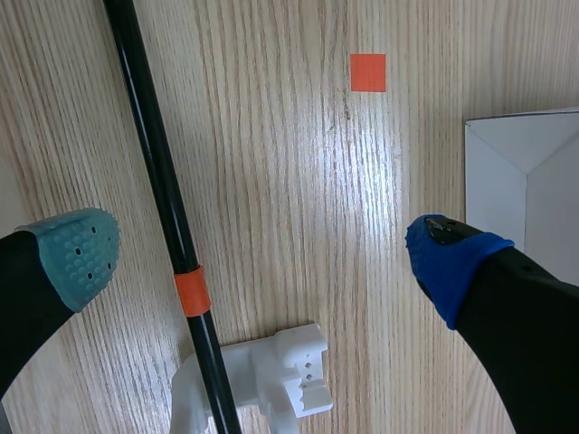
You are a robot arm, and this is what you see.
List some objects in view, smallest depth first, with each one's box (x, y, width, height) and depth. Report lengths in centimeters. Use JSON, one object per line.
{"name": "black rod", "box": [103, 0, 139, 434], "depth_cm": 14.1}
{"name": "white box", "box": [465, 108, 114, 177], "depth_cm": 17.2}
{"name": "white plastic bracket", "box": [170, 324, 163, 110], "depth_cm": 18.3}
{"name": "orange square sticker", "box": [350, 53, 36, 39], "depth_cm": 18.5}

